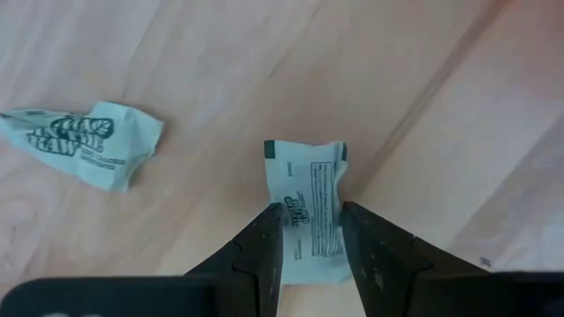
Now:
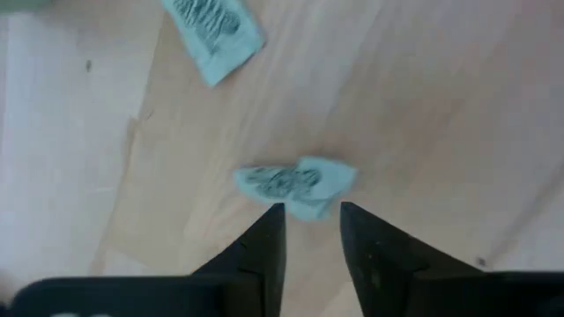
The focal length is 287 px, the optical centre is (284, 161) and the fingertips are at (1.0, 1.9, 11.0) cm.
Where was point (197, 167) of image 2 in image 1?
out of view
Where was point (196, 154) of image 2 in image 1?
out of view
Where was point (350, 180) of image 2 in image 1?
[158, 136]
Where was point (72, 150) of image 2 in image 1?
out of view
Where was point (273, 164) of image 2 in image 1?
[56, 110]
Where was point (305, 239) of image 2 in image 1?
[101, 214]
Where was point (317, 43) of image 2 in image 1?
out of view
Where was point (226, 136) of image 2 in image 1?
out of view
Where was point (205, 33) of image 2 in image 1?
out of view
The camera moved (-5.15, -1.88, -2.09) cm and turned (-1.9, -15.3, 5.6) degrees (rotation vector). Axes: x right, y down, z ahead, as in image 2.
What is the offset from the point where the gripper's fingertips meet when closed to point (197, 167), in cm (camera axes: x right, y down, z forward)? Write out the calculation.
In image 1: out of view, so can't triangulate
Depth by eye ≈ 16.0 cm
Right of the camera = (x - centre x) × depth / focal length = (197 - 284) × 16.0 / 287 = -4.9 cm
Down from the camera = (y - centre y) × depth / focal length = (167 - 161) × 16.0 / 287 = 0.3 cm
Offset = (right, down, depth) - fingertips = (-4.9, 0.3, 16.0) - (1.0, 1.9, 11.0) = (-5.9, -1.6, 5.0) cm
Would closing now pinch that exact spot? no
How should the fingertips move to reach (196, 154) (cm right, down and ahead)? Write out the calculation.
In image 1: out of view, so can't triangulate
Depth by eye ≈ 15.8 cm
Right of the camera = (x - centre x) × depth / focal length = (196 - 284) × 15.8 / 287 = -4.8 cm
Down from the camera = (y - centre y) × depth / focal length = (154 - 161) × 15.8 / 287 = -0.4 cm
Offset = (right, down, depth) - fingertips = (-4.8, -0.4, 15.8) - (1.0, 1.9, 11.0) = (-5.8, -2.3, 4.8) cm
Would closing now pinch that exact spot? no
